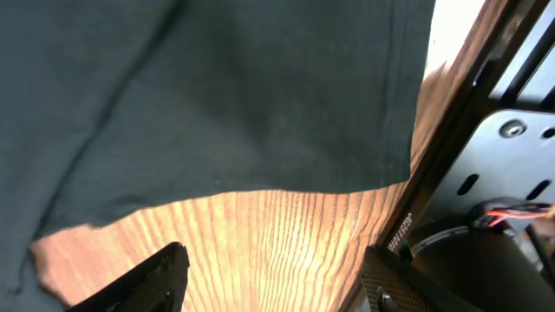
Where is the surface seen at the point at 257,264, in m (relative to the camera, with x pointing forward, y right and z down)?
(0.244, -0.015, 0.096)

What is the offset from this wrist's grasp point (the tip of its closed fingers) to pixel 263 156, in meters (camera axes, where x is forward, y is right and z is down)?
(0.076, -0.007, -0.034)

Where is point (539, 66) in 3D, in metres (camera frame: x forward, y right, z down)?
(0.121, 0.115, -0.038)

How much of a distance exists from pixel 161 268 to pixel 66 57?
11.8cm

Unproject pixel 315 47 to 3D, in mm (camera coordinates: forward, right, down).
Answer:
(130, 19, -50)

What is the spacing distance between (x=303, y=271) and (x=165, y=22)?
219 millimetres

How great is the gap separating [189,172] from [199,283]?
0.462 ft

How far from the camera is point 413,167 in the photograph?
0.535 ft

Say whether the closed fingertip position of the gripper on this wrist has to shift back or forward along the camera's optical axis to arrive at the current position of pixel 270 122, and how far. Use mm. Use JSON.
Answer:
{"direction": "forward", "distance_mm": 61}

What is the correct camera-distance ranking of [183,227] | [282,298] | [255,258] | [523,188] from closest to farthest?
[523,188] < [183,227] < [255,258] < [282,298]

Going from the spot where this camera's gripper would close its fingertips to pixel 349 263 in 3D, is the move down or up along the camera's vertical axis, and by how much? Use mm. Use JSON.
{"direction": "down", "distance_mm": 52}

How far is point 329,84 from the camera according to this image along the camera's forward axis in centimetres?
14.2

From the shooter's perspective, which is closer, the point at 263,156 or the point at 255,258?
the point at 263,156

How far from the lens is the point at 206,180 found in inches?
7.16

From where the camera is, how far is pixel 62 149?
0.163 meters

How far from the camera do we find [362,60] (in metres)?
0.134

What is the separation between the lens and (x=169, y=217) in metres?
0.204

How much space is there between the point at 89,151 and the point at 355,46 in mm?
158

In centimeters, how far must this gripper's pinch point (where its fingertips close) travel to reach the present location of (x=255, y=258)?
15.4

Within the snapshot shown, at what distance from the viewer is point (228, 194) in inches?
7.52

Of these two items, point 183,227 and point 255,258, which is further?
point 255,258

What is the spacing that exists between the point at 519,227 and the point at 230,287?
23.0cm

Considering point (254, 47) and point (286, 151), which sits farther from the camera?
point (286, 151)

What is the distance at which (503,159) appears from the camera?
0.143 meters

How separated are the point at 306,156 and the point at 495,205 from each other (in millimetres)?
111

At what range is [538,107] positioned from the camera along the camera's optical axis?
0.130 meters

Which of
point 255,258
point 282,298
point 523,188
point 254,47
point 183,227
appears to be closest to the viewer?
point 254,47
